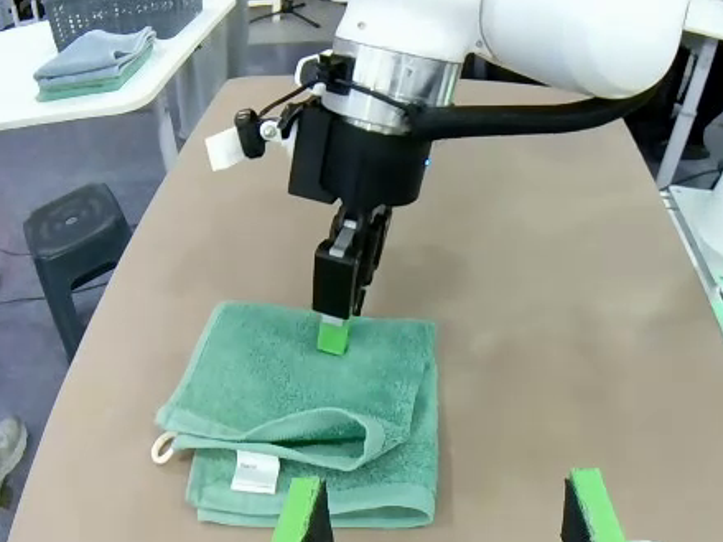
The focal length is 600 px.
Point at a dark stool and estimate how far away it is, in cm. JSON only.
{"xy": [79, 234], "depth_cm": 126.6}
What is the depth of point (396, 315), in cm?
52.1
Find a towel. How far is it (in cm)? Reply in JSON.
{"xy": [351, 420], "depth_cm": 40.4}
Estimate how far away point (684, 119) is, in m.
1.894
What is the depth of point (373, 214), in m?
0.402
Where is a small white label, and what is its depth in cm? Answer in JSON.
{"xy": [256, 476], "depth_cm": 40.3}
